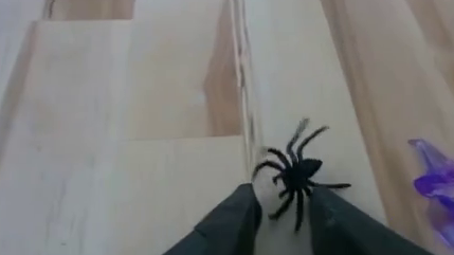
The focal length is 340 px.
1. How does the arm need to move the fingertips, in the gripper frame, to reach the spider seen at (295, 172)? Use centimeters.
0.4 cm right, 0.6 cm up, 1.1 cm forward
